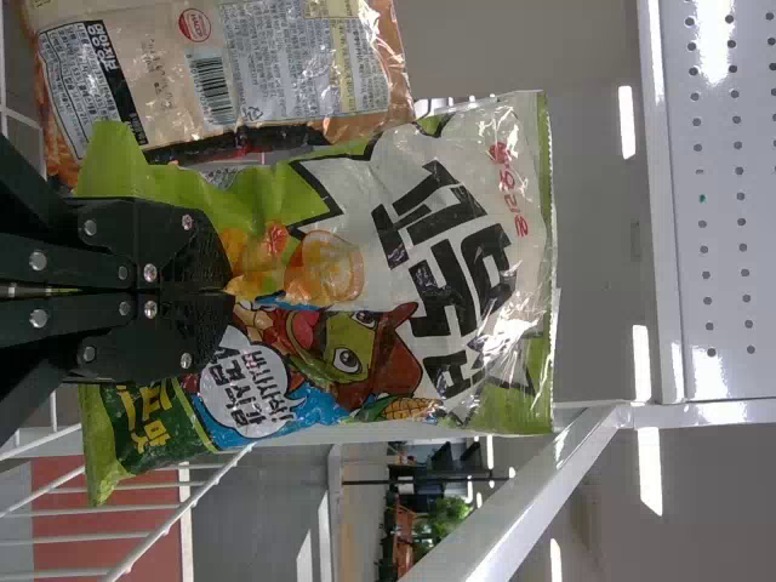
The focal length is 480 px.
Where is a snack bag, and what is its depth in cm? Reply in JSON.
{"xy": [230, 78], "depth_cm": 24.7}
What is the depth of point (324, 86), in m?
0.258
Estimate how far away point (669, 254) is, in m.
0.296
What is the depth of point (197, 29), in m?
0.238
